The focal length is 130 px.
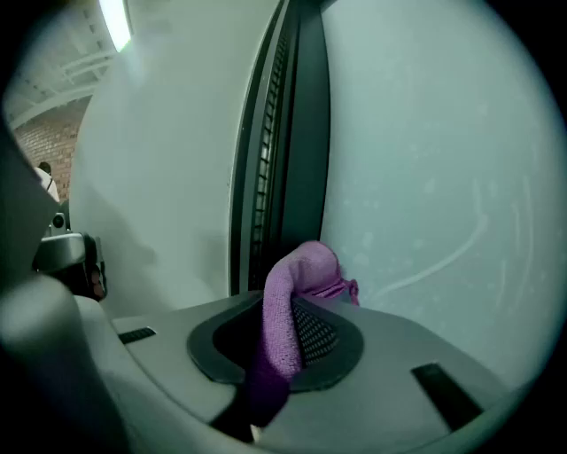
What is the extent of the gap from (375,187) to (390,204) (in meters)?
0.020

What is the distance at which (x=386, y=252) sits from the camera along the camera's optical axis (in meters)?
0.090

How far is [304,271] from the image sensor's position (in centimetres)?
11.5

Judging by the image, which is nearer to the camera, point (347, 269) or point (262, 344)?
point (262, 344)

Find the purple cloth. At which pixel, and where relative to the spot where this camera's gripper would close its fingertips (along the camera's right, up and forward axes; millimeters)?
[306, 266], offset (27, 16, 9)

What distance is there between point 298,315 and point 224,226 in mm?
159

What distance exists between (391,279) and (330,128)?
17.0cm

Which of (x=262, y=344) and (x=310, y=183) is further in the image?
(x=310, y=183)

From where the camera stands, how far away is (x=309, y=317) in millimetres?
71

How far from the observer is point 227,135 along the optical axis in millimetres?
164

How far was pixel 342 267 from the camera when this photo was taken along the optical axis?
4.97 inches

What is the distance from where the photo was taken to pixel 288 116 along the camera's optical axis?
0.332ft

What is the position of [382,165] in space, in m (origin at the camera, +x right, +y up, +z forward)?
(0.082, 0.050, 0.091)

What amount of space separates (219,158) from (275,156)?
0.378 feet

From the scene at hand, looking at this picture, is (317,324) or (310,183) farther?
(310,183)

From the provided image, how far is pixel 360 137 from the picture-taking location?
0.349ft

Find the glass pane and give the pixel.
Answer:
(425, 177)

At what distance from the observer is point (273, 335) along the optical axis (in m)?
0.076

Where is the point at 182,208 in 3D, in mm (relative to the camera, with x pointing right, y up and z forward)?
(-148, 24, 168)
